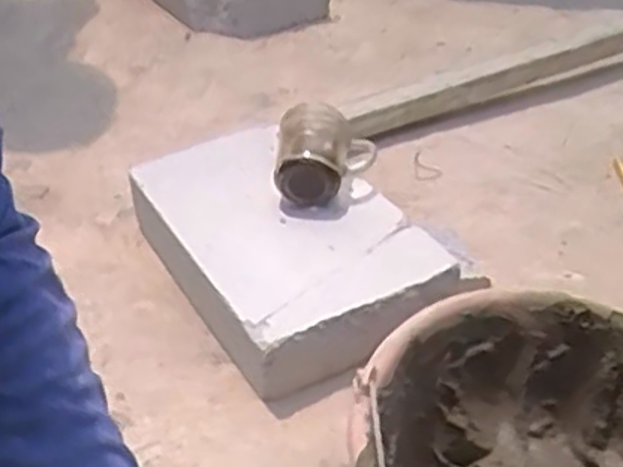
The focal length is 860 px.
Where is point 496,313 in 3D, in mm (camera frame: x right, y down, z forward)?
(136, 59, 632)

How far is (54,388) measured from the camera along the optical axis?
407 millimetres

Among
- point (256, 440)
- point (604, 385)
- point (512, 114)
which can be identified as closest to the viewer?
point (604, 385)

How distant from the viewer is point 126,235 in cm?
92.2

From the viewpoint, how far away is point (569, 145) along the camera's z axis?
1066 millimetres

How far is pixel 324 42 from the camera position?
4.280 feet

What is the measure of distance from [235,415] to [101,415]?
1.102ft

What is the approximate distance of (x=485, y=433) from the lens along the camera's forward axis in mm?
659

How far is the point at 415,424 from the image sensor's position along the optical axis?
636 mm

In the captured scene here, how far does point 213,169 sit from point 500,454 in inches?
17.17

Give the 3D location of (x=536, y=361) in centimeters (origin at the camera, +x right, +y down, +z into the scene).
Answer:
(16.9, 9.6, 64.7)

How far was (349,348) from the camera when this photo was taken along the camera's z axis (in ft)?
2.413

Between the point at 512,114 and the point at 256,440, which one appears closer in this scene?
the point at 256,440

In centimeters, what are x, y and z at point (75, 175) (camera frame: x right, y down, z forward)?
(-26.7, -6.6, 97.7)

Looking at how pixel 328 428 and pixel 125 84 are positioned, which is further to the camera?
pixel 125 84

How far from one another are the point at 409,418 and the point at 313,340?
0.130m

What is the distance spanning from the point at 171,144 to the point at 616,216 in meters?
0.512

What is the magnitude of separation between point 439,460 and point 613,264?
346mm

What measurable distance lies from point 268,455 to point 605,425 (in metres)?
0.266

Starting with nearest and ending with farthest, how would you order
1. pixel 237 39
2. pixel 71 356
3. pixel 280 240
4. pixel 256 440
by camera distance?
pixel 71 356
pixel 256 440
pixel 280 240
pixel 237 39

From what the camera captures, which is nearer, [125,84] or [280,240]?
[280,240]

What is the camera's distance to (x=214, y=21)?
1.235 metres

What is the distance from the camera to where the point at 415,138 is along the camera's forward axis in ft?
3.485
